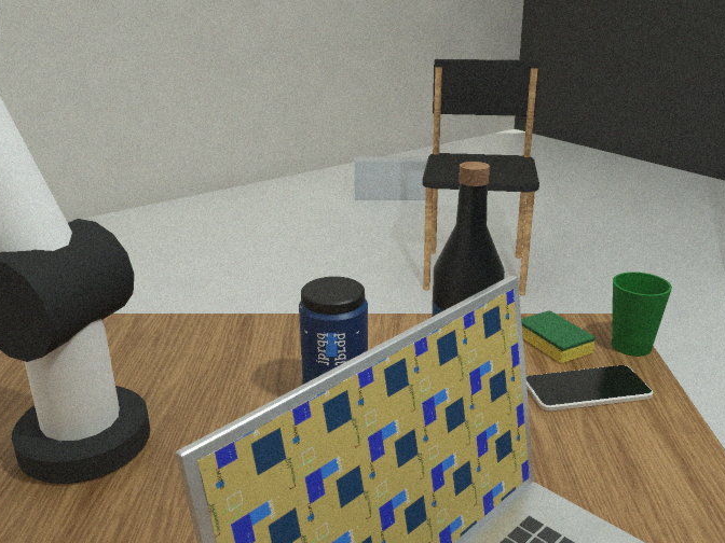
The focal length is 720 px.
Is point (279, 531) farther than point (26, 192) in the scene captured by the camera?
No

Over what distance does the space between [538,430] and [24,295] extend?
1.828 ft

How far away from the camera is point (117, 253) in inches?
29.18

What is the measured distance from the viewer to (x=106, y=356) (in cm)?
76.3

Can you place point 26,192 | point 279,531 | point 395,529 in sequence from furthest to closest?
point 26,192 → point 395,529 → point 279,531

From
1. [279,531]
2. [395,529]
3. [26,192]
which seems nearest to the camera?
[279,531]

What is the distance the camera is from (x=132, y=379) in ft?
3.05

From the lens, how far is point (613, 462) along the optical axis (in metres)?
0.77

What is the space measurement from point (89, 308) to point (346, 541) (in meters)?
0.35

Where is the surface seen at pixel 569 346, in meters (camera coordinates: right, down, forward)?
(0.270, 0.098, 0.945)

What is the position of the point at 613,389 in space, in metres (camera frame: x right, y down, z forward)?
(0.306, 0.144, 0.882)

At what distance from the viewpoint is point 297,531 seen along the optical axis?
1.673 feet

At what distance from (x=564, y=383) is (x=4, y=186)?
0.66m

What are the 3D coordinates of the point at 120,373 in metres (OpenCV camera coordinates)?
(-0.315, 0.133, 0.943)

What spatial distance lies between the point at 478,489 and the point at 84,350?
410 millimetres

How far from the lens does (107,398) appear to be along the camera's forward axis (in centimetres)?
77.1

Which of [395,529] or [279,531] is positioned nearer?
[279,531]

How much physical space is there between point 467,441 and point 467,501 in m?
0.06

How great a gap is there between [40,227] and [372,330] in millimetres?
493

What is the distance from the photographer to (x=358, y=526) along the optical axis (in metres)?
0.55

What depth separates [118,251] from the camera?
2.439 feet

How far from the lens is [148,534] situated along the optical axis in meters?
0.68
